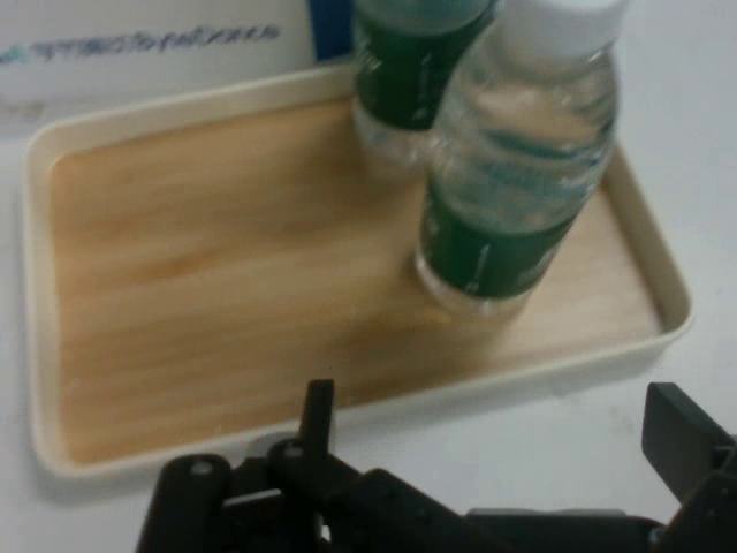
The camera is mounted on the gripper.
Please identify which of the spot at (577, 105) and the spot at (77, 308) is nearest the camera. -> spot at (577, 105)
Would the blue-and-white box near (151, 47) be more than 20 cm from the camera in this shot? Write 1 for yes and 0 for no. -> 1
Tell me by how much the spot at (74, 220) is farther from the camera than the spot at (678, 452). In cm, please. Digits only. -> 19.7
Along the viewing direction, how far away is the spot at (29, 384) in cm? Digits only. -> 30.5
Compute the depth of the spot at (126, 418) in camera coordinates. In cm, please. Digits only. -> 31.1
